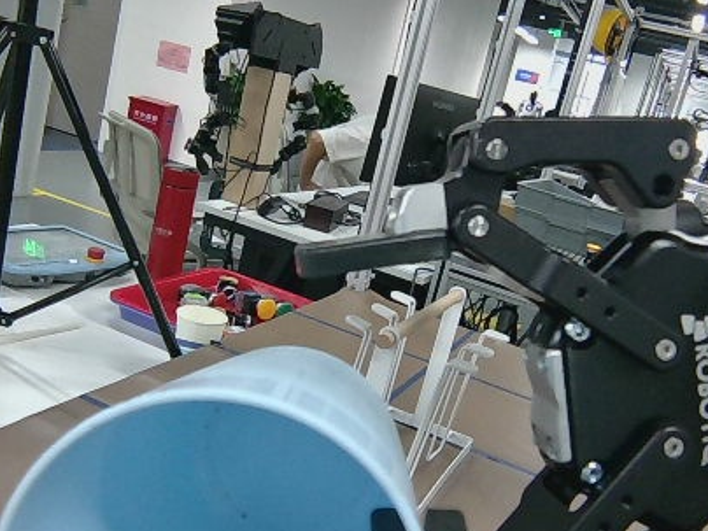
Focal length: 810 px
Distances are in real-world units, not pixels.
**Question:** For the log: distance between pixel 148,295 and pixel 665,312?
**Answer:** Approx. 901 millimeters.

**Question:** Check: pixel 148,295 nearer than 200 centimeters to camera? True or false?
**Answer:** True.

